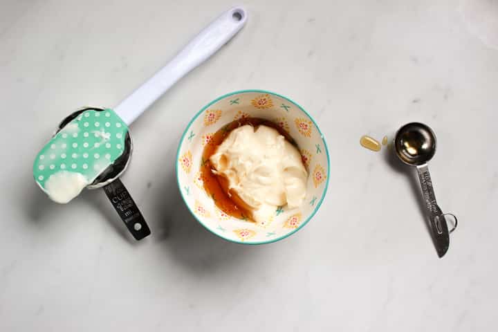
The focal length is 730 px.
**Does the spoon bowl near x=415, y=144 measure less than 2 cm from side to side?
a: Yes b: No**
b

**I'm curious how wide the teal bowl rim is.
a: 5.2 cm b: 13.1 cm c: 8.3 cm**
b

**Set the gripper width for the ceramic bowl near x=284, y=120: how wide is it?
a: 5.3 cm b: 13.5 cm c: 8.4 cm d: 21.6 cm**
b

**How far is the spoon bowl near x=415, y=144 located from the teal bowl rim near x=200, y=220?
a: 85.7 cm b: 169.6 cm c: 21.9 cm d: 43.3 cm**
c

